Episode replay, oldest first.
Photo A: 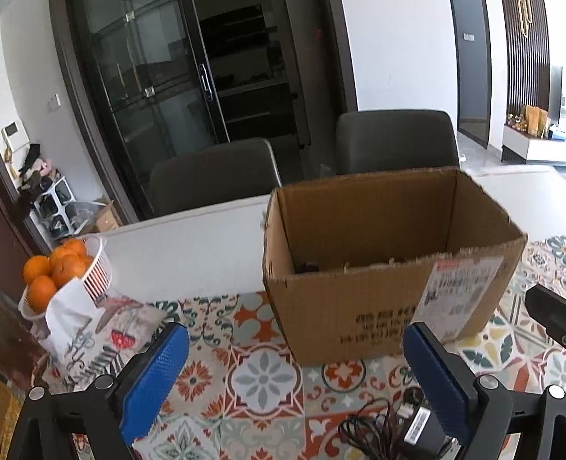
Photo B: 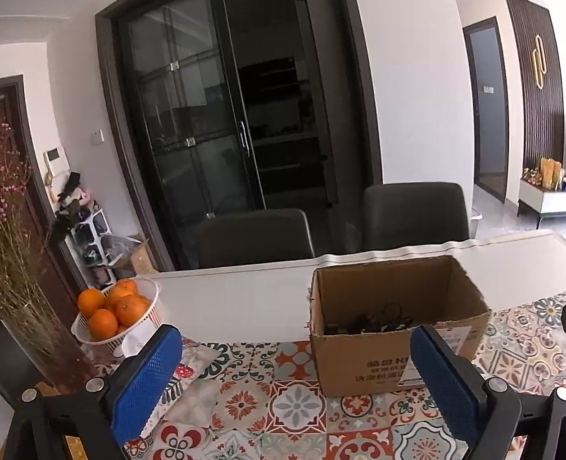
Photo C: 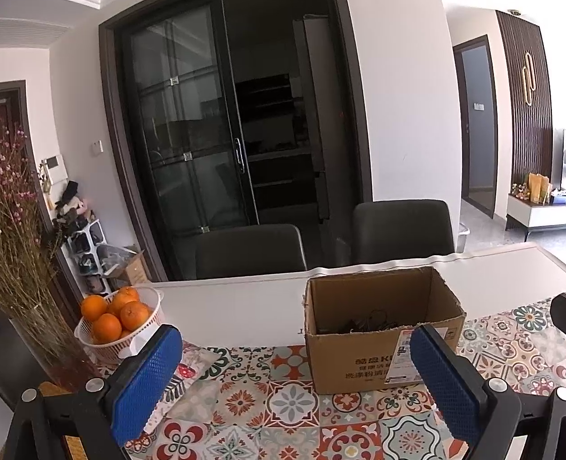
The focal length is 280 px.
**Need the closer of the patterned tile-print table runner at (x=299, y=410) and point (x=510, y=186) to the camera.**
The patterned tile-print table runner at (x=299, y=410).

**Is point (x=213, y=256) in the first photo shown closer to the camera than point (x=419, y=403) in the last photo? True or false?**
False.

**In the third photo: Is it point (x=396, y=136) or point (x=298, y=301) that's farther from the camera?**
Point (x=396, y=136).

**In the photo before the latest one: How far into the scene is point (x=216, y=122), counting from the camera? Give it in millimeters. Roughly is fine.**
~1530 millimeters.

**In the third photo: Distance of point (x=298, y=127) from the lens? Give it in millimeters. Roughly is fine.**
~3314 millimeters.

